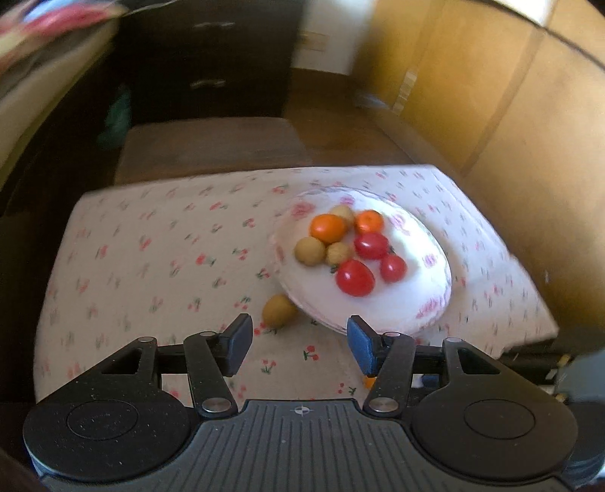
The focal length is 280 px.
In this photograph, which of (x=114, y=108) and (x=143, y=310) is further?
(x=114, y=108)

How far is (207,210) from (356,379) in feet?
0.74

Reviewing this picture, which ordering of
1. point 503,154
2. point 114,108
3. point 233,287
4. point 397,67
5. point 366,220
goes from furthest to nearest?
point 397,67
point 503,154
point 114,108
point 366,220
point 233,287

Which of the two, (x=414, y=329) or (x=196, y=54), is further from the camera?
(x=196, y=54)

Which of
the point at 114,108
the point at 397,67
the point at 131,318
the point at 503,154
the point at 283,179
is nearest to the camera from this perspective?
the point at 131,318

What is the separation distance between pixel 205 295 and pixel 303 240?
0.328 feet

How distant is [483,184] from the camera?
2.386 ft

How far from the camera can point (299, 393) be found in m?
0.19

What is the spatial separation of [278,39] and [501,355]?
93.2cm

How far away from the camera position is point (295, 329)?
0.742 feet

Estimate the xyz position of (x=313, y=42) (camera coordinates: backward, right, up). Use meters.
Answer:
(-1.040, 0.056, 0.990)

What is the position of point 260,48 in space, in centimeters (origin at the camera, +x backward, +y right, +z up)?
(-69.0, -12.7, 63.5)

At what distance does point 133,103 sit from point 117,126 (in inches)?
4.23

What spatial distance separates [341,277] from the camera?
0.24 metres

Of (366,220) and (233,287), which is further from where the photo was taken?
(366,220)

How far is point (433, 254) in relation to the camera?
0.914 ft

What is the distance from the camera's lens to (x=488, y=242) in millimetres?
355

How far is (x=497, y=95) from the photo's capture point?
0.58 meters

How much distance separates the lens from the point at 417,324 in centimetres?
21.8

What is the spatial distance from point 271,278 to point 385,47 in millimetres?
1196

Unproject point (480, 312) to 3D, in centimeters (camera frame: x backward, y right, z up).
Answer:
(-27.5, 20.7, -6.6)

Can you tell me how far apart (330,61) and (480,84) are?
2.597 ft

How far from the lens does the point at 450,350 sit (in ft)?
0.28
